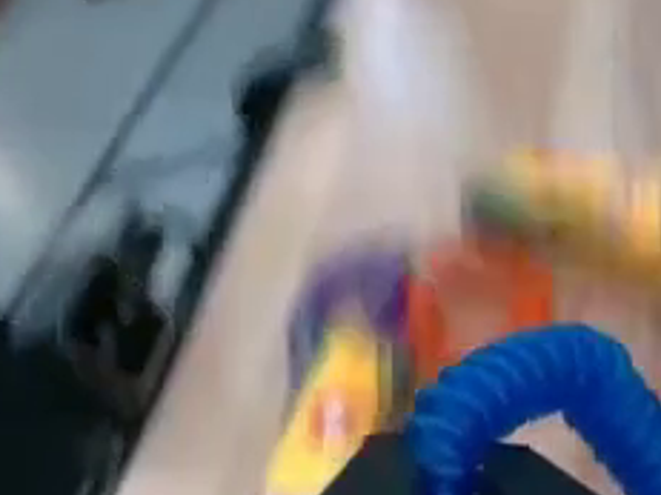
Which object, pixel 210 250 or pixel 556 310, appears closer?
pixel 556 310

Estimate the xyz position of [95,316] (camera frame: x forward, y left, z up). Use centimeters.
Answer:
(31.9, 8.1, -2.4)

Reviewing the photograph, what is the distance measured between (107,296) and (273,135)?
0.145 m

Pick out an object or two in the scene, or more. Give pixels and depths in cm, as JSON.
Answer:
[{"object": "blue coil", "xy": [628, 430], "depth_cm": 10.9}]

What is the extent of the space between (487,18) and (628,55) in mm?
88

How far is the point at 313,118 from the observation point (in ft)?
1.419

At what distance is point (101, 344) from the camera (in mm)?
318

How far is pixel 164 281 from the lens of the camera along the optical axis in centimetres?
35.3

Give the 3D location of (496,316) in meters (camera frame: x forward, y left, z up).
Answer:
(0.276, -0.050, -0.021)

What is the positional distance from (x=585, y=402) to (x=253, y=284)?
0.262m

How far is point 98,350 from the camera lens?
0.317 meters

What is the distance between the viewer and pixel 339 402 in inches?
9.93

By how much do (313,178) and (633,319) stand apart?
17.6 centimetres

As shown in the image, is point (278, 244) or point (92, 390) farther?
point (278, 244)

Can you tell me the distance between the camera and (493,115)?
0.358 m

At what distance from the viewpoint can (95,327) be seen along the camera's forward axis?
1.045 feet

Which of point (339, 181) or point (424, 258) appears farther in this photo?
point (339, 181)

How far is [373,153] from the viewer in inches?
15.12
